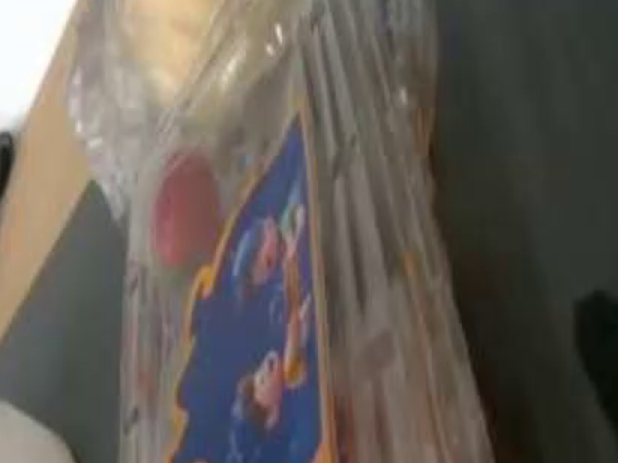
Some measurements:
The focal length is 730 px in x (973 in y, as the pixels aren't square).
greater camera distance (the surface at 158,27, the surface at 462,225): the surface at 158,27
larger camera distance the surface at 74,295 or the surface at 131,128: the surface at 74,295
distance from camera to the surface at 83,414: 352 millimetres
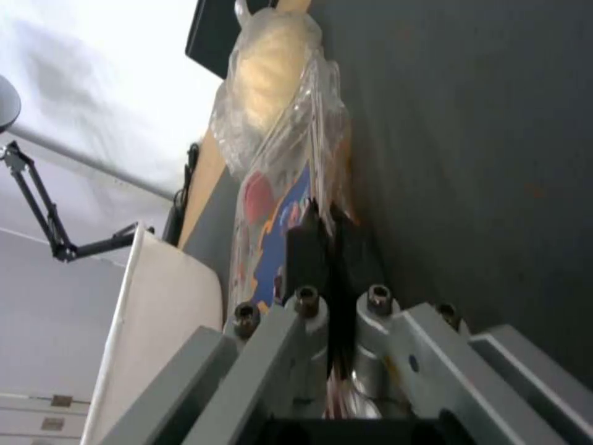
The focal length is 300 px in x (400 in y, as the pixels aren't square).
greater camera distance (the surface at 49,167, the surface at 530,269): the surface at 49,167
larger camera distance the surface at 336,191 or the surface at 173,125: the surface at 173,125
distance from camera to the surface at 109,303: 1049 millimetres
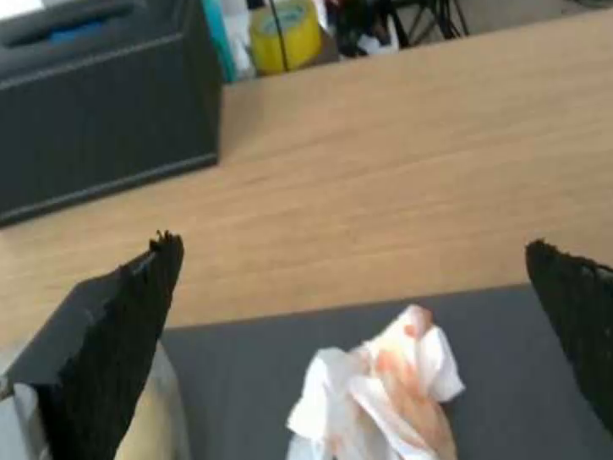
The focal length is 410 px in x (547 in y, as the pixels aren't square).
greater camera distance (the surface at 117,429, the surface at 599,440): the surface at 599,440
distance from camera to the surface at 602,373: 90 millimetres
